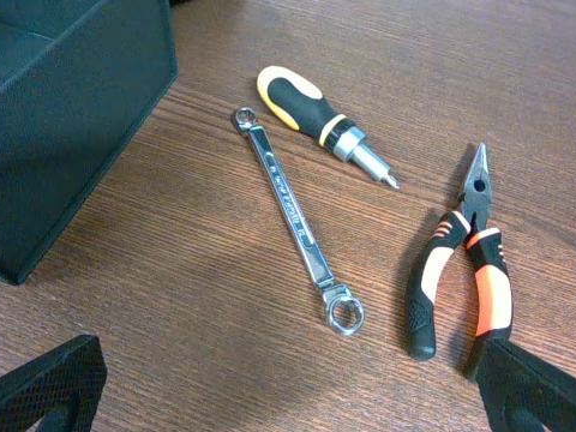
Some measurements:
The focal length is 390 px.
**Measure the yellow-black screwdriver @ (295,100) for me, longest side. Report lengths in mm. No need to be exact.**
~109 millimeters.

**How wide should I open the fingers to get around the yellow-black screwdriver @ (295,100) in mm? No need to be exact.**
~24 millimeters.

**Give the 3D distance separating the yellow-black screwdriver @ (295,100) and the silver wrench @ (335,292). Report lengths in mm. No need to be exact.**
~126 millimeters.

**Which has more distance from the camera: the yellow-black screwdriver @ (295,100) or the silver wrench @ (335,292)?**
The yellow-black screwdriver.

